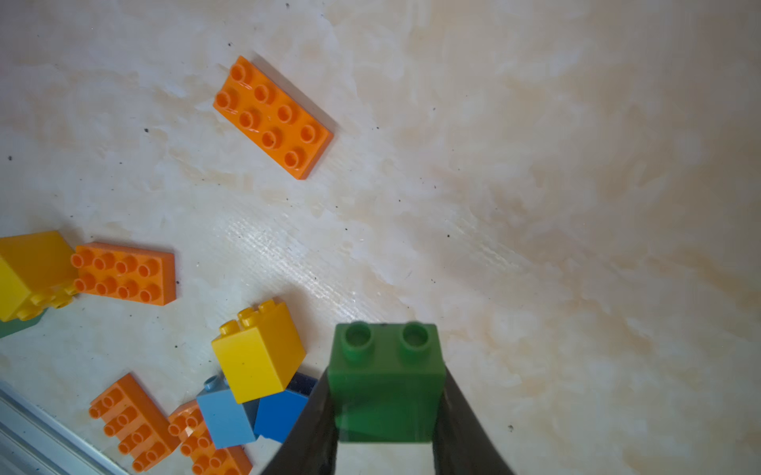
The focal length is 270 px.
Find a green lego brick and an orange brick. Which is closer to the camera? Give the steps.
Green lego brick: pixel (387, 370), depth ~ 7.1 cm
Orange brick: pixel (252, 103), depth ~ 15.2 cm
Depths: 7.1 < 15.2
Closer to the camera: green lego brick
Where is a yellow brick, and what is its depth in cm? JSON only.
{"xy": [257, 347], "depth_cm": 14.9}
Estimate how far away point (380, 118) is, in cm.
15.4
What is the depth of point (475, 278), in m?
0.162
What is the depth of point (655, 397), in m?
0.161
